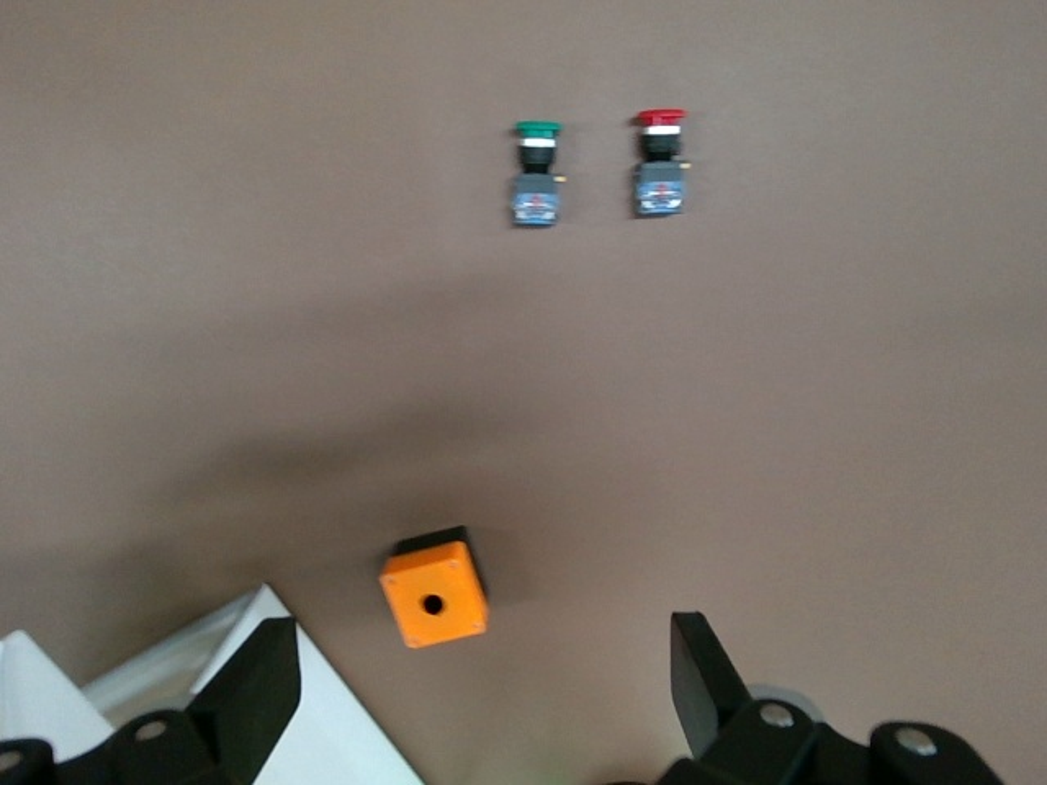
- required jaw opening for the orange box (centimeters): 8.2
- the orange box camera range (centimeters): 55.6
